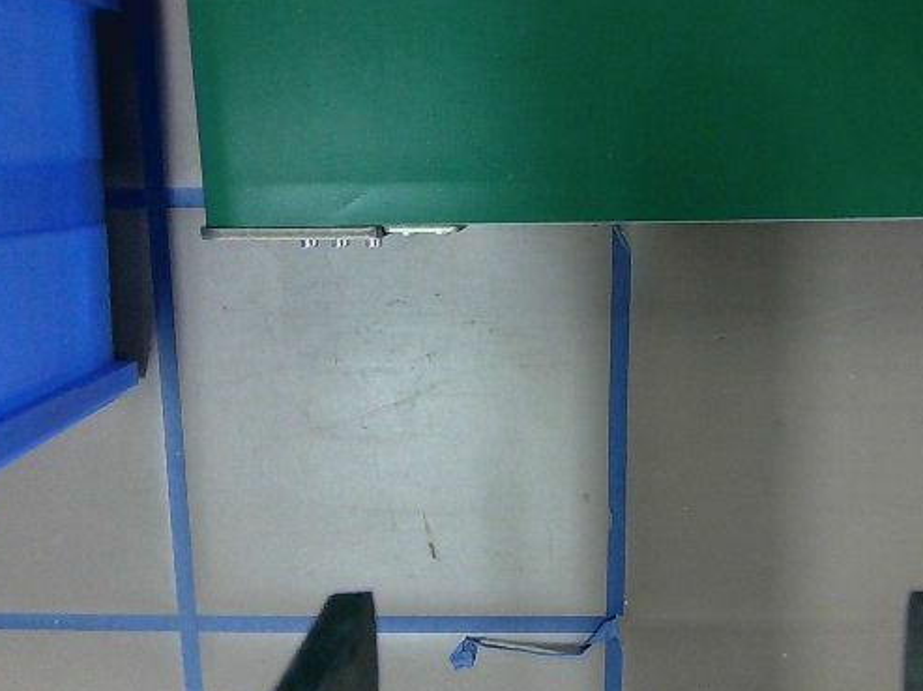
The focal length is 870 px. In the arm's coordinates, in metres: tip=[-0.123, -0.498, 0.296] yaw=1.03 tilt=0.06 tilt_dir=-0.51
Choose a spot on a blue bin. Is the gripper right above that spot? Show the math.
Blue bin: pixel (49, 369)
Going straight down, the gripper lands at: (604, 311)
Error right in the picture ~ -0.252 m
Error up in the picture ~ -0.014 m
Picture right, in the arm's axes = (cos(yaw), sin(yaw)) = (cos(1.03), sin(1.03)) = (0.515, 0.857)
Picture up, in the arm's axes = (-sin(yaw), cos(yaw)) = (-0.857, 0.515)
Move = error right * picture right + error up * picture up = -0.252 * (0.515, 0.857) + (-0.014) * (-0.857, 0.515) = (-0.118, -0.223) m
New position = tip + move = (-0.123, -0.498) + (-0.118, -0.223) = (-0.241, -0.721) m
Length of the move = sqrt((-0.118)**2 + (-0.223)**2) = 0.252 m
Lined up (within 0.02 m)? 0.252 >= 0.02, so no
